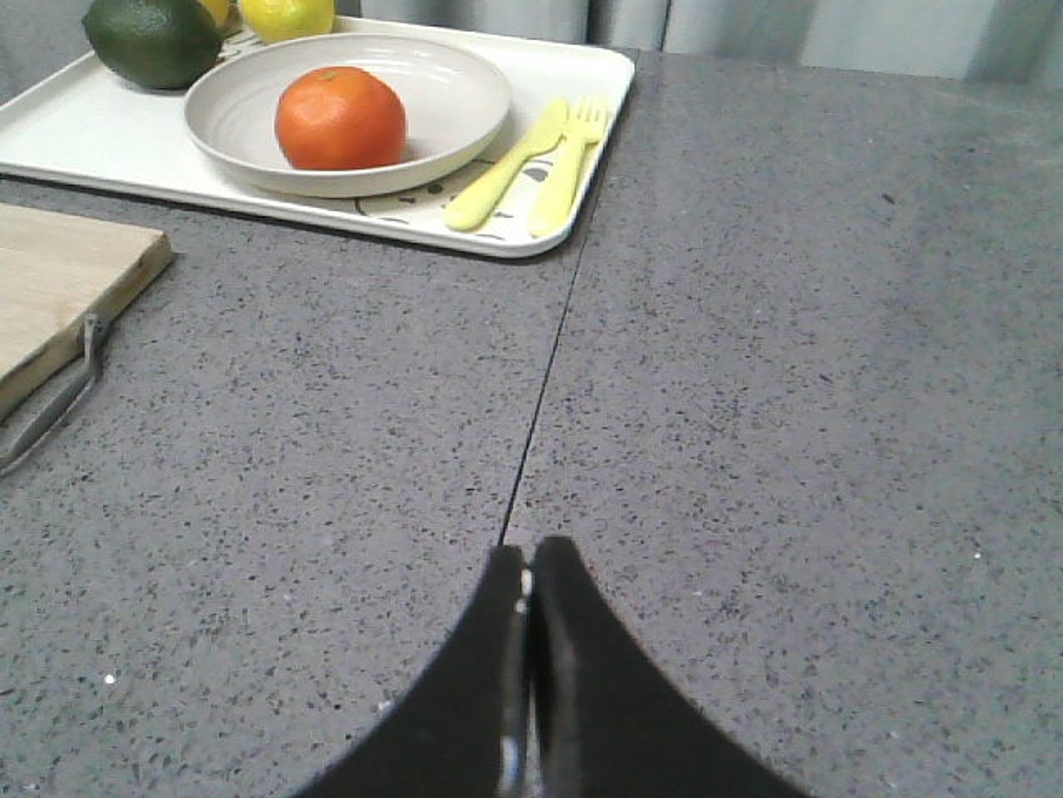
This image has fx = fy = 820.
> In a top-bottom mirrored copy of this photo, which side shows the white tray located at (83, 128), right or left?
Left.
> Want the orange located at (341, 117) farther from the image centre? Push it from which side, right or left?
Right.
